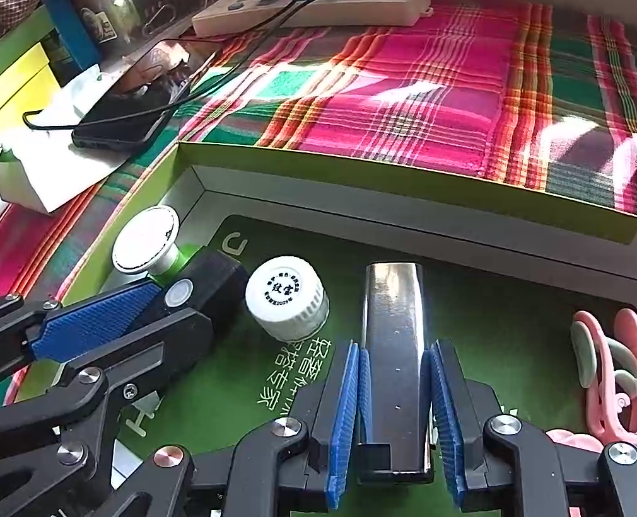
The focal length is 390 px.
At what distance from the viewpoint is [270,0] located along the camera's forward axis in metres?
0.336

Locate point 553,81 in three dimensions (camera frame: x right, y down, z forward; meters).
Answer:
(0.152, -0.121, 0.204)

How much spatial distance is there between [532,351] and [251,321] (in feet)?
0.349

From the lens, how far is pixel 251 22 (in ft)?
1.114

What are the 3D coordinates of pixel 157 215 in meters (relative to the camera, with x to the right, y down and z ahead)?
(-0.069, -0.018, 0.154)

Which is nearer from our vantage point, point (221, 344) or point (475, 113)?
point (221, 344)

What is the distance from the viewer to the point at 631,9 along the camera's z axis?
23.3 cm

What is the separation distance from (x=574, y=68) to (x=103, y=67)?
568mm

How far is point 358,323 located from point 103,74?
1.082 ft

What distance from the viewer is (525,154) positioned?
171 millimetres

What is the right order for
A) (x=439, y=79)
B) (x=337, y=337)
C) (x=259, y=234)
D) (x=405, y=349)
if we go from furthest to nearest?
(x=439, y=79) > (x=259, y=234) > (x=337, y=337) > (x=405, y=349)

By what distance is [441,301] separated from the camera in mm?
137

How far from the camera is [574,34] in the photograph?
0.242m

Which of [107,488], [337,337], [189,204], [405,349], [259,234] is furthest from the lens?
[189,204]

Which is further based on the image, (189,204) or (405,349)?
(189,204)

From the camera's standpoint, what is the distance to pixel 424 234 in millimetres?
148

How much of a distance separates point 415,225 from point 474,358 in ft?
0.183

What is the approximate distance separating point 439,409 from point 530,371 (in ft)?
0.144

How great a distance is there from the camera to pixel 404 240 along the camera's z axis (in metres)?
0.153

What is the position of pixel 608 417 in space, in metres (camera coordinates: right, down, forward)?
(0.081, 0.048, 0.082)

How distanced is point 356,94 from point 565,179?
0.437ft

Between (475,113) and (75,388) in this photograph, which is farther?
(475,113)

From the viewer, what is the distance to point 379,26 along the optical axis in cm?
29.3
